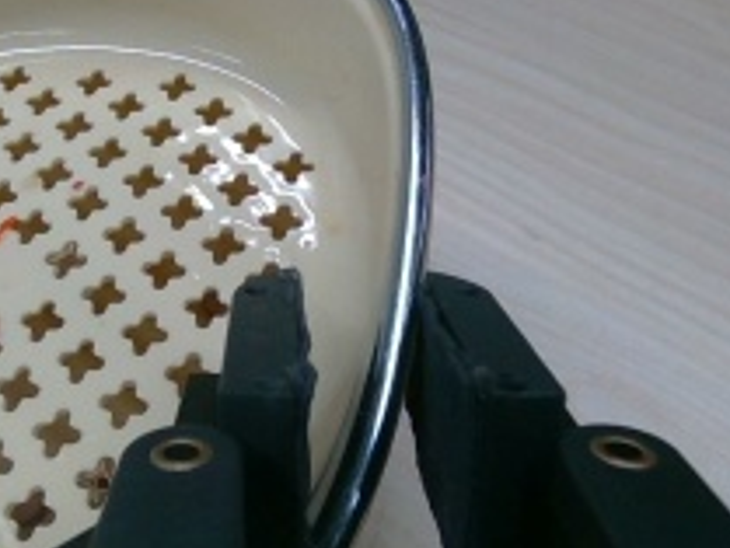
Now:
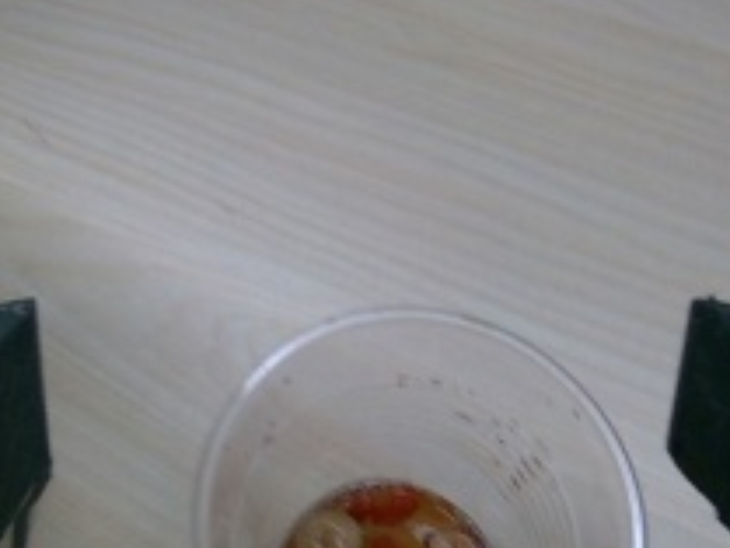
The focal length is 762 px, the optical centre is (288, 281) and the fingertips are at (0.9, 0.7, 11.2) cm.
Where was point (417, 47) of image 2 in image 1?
out of view
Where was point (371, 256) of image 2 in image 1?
[701, 308]
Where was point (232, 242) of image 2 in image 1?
[539, 274]
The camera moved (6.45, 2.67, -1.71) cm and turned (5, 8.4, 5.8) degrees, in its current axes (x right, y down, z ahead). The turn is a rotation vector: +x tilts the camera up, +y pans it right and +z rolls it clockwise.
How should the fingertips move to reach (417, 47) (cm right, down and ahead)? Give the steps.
Same point in image 1: out of view, so can't triangulate
Depth by eye ~ 33.1 cm
Right of the camera = (x - centre x) * depth / focal length = (417 - 288) * 33.1 / 762 = 5.6 cm
Down from the camera = (y - centre y) * depth / focal length = (47 - 281) * 33.1 / 762 = -10.2 cm
From the fingertips = (right, down, depth) - fingertips = (5.6, -10.2, 33.1) - (0.9, 0.7, 11.2) = (4.7, -10.9, 21.9) cm
Would the fingertips close on that exact spot? no
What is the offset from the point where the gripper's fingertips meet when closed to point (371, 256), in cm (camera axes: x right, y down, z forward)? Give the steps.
Same point in image 1: (701, 308)
Lens distortion: small
Corrected for the turn = (701, 308) rotated by (-5, -8.4, -5.8) degrees = (572, 337)
Shift in x = 572 - 371 = 201 px
Pixels from centre = 572 - 288 = 284 px
Depth = (focal length * move right - pixels from centre * move ahead) / shift = (762 * 6.45 - 284 * (-1.71)) / 201 = (4914.9 - (-485.64)) / 201 = 5400.54 / 201 = 26.9 cm
Right of the camera = (x - centre x) * depth / focal length = (371 - 288) * 26.9 / 762 = 2.9 cm
Down from the camera = (y - centre y) * depth / focal length = (256 - 281) * 26.9 / 762 = -0.9 cm
From the fingertips = (right, down, depth) - fingertips = (2.9, -0.9, 26.9) - (0.9, 0.7, 11.2) = (2.0, -1.6, 15.7) cm
Would the fingertips close on that exact spot? no
